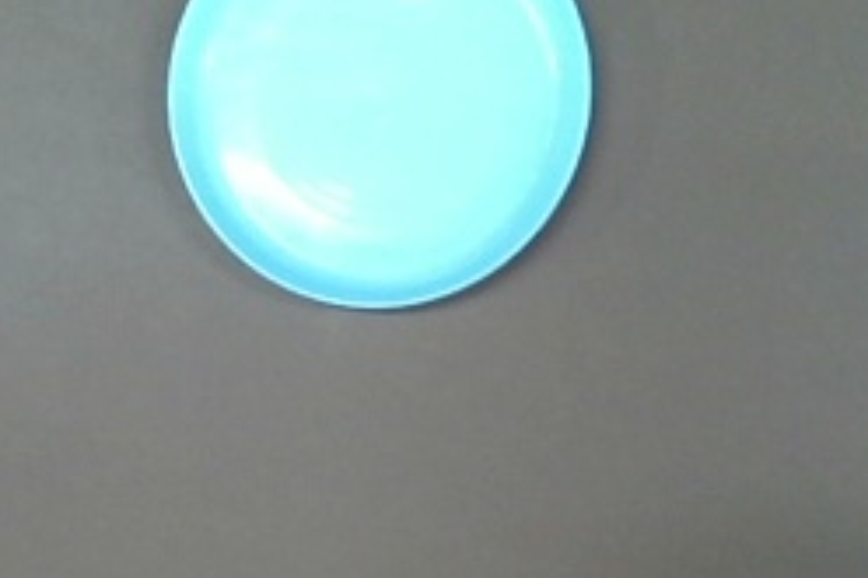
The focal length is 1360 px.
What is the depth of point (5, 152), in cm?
63.3
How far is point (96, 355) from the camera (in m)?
0.64
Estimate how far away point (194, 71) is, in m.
0.61
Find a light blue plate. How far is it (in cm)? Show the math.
Position in the image: (379, 89)
Edges: (169, 91), (589, 91)
Size in the image = 589 − 169 = 420 px
Actual size ≈ 18.5 cm
Depth = focal length × actual size ÷ size in the image = 1360 × 18.5 ÷ 420 = 59.9 cm
